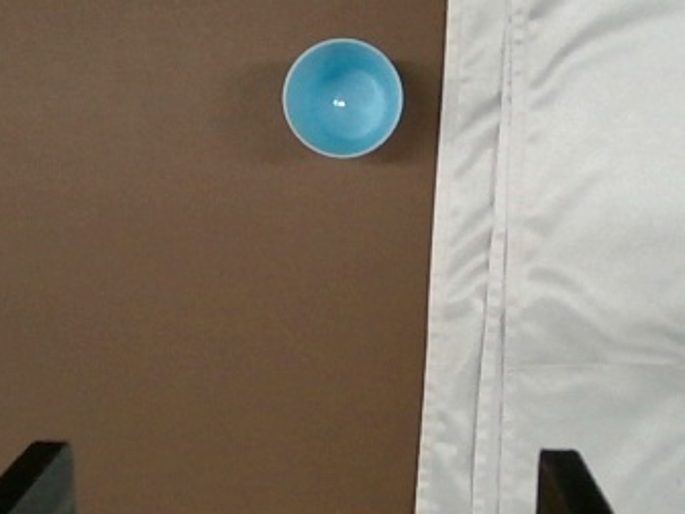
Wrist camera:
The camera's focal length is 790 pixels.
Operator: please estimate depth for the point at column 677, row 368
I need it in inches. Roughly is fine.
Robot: 23 inches
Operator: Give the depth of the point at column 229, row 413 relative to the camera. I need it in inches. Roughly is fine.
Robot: 24 inches
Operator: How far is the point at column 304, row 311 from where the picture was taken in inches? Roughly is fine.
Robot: 24 inches
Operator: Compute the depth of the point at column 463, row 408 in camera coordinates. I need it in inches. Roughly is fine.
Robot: 24 inches
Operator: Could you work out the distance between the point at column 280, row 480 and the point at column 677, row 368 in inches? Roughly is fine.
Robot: 12 inches
